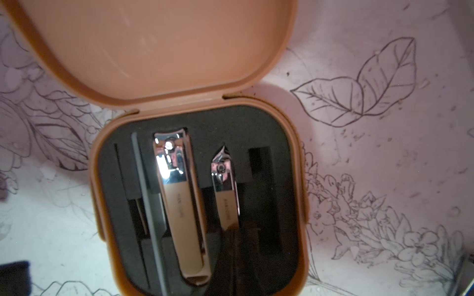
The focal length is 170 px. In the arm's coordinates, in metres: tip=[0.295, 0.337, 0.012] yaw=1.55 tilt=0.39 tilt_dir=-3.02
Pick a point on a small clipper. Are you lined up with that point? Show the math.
Small clipper: at (224, 194)
Where the gripper would land: (235, 230)
Error right in the image ≈ -0.006 m
Error up in the image ≈ 0.027 m
Image right, in the arm's axes = (cos(yaw), sin(yaw)) = (cos(1.55), sin(1.55)) = (0.021, 1.000)
Image up, in the arm's axes = (-sin(yaw), cos(yaw)) = (-1.000, 0.021)
Move = error right × image right + error up × image up = -0.006 × (0.021, 1.000) + 0.027 × (-1.000, 0.021) = (-0.027, -0.005) m
Goal = tip + move = (0.295, 0.337) + (-0.027, -0.005) = (0.268, 0.332) m
Length of the move = √((-0.027)² + (-0.005)²) = 0.027 m
Lined up (within 0.02 m)? 0.027 ≥ 0.02, so no
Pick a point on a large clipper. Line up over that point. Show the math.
Large clipper: at (179, 205)
Where the gripper would land: (235, 230)
Error right in the image ≈ -0.027 m
Error up in the image ≈ 0.022 m
Image right, in the arm's axes = (cos(yaw), sin(yaw)) = (cos(1.55), sin(1.55)) = (0.021, 1.000)
Image up, in the arm's axes = (-sin(yaw), cos(yaw)) = (-1.000, 0.021)
Move = error right × image right + error up × image up = -0.027 × (0.021, 1.000) + 0.022 × (-1.000, 0.021) = (-0.023, -0.027) m
Goal = tip + move = (0.295, 0.337) + (-0.023, -0.027) = (0.272, 0.310) m
Length of the move = √((-0.023)² + (-0.027)²) = 0.035 m
Lined up already (within 0.02 m)? 0.035 ≥ 0.02, so no
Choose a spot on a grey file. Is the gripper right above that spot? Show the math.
Grey file: at (148, 205)
Where the gripper would land: (235, 230)
Error right in the image ≈ -0.044 m
Error up in the image ≈ 0.021 m
Image right, in the arm's axes = (cos(yaw), sin(yaw)) = (cos(1.55), sin(1.55)) = (0.021, 1.000)
Image up, in the arm's axes = (-sin(yaw), cos(yaw)) = (-1.000, 0.021)
Move = error right × image right + error up × image up = -0.044 × (0.021, 1.000) + 0.021 × (-1.000, 0.021) = (-0.022, -0.044) m
Goal = tip + move = (0.295, 0.337) + (-0.022, -0.044) = (0.273, 0.293) m
Length of the move = √((-0.022)² + (-0.044)²) = 0.049 m
Lined up (within 0.02 m)? 0.049 ≥ 0.02, so no
